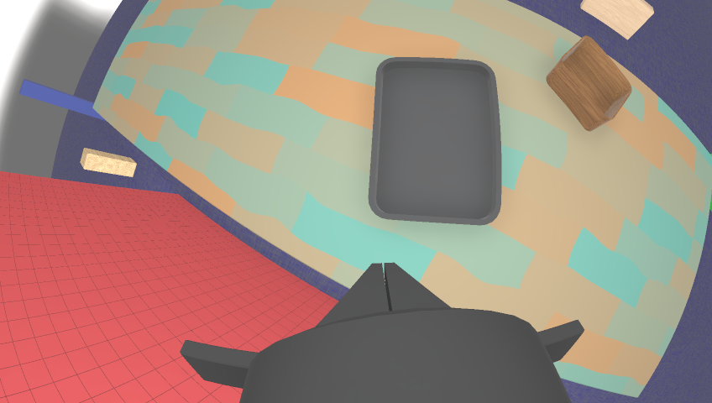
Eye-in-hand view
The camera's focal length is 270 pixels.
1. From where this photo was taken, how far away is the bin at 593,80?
From where the picture was taken, the bin at 593,80 is about 26.1 centimetres away.
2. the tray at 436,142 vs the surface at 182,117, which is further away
Of the tray at 436,142 and the surface at 182,117, the more distant from the viewpoint is the surface at 182,117.
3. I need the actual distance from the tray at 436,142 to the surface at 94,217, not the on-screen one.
A string stretched from the tray at 436,142 to the surface at 94,217 would measure 94.2 centimetres.
